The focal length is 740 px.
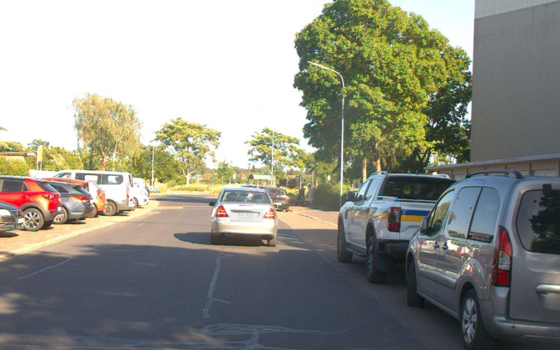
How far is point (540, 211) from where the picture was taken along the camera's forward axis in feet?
22.1

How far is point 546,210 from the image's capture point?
7.08 metres

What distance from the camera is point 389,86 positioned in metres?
49.8

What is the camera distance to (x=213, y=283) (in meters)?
11.5

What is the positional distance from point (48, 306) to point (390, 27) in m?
44.9

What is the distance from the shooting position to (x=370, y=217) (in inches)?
519

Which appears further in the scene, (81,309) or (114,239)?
(114,239)

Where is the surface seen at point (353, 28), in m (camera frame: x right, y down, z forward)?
(4.68, -8.99, 47.83)

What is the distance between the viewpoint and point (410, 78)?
46.6 metres

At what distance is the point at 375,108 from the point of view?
47033 millimetres

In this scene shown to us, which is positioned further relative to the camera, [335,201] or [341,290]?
[335,201]

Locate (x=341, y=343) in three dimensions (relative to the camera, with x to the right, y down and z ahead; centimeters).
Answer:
(63, 165, 761)

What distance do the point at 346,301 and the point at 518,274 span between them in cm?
384

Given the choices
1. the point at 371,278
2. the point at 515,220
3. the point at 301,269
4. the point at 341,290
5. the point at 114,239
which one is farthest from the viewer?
the point at 114,239

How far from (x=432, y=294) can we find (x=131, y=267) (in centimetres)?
627

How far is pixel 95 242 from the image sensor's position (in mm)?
18566

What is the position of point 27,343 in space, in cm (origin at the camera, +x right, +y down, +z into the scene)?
(-246, 157, 706)

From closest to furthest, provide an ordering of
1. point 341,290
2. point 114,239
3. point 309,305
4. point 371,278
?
point 309,305, point 341,290, point 371,278, point 114,239

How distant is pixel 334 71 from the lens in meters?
46.9

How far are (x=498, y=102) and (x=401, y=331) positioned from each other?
1952 inches

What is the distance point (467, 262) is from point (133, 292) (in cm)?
488

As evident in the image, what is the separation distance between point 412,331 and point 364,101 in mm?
38492

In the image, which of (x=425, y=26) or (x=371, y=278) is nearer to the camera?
(x=371, y=278)
